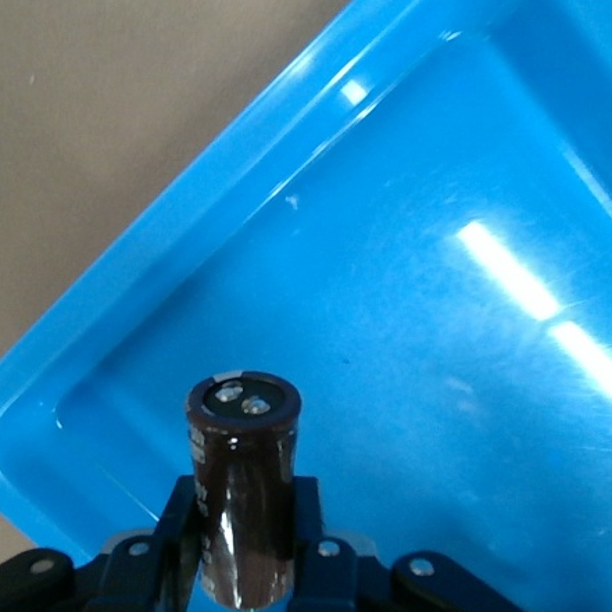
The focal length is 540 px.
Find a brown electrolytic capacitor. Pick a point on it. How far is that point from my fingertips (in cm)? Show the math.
Where the fingertips would meet: at (246, 527), depth: about 16.4 cm
Brown electrolytic capacitor: at (243, 414), depth: about 13.3 cm
Forward = object depth - fingertip depth = 13.3 - 16.4 = -3.1 cm
Right of the fingertips: about 0.1 cm
Down from the fingertips: about -4.0 cm
Distance = sqrt(forward^2 + right^2 + down^2) = sqrt((-3.1)^2 + 0.1^2 + (-4.0)^2) = 5.1 cm
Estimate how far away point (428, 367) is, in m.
0.20
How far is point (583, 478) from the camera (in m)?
0.21
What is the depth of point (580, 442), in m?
0.21
